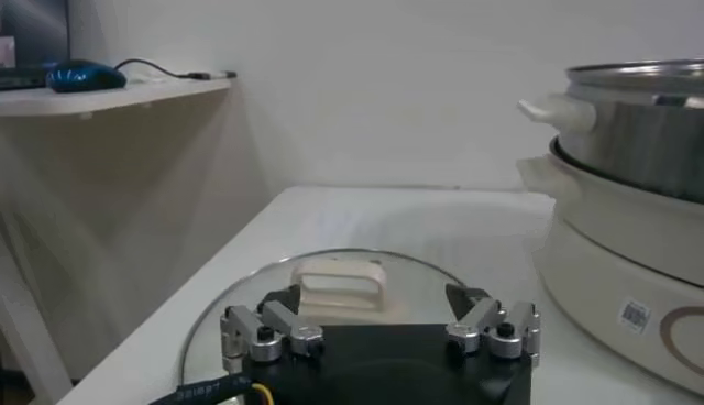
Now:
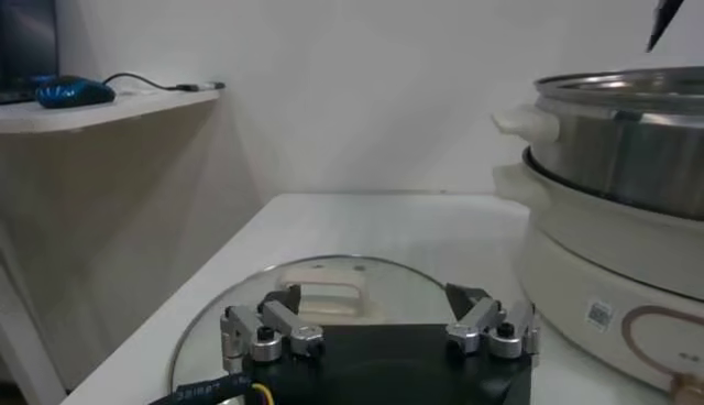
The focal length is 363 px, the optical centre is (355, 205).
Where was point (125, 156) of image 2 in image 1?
[135, 147]
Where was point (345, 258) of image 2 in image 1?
[361, 251]
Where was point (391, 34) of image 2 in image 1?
[408, 24]
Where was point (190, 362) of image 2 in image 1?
[200, 356]
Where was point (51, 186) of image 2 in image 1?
[60, 176]
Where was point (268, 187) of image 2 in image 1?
[279, 180]
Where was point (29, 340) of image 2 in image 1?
[36, 330]
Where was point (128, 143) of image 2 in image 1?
[137, 133]
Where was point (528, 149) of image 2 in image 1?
[556, 141]
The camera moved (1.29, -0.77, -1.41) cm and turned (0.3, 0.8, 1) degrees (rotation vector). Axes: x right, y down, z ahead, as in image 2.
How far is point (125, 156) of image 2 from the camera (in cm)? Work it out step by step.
In image 1: (135, 147)
Lens distortion: small
Corrected for the turn = (135, 147) rotated by (-0.3, -0.8, -1) degrees = (127, 152)
Disparity in y = 152 - 156 = -4 px, too small to triangulate
Depth by eye ≈ 77.4 cm
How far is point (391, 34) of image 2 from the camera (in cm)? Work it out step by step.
In image 1: (408, 24)
Lens distortion: small
Corrected for the turn = (408, 24) rotated by (-0.3, -0.8, -1) degrees = (400, 26)
Disparity in x = 400 - 391 = 9 px, too small to triangulate
Depth by eye ≈ 60.2 cm
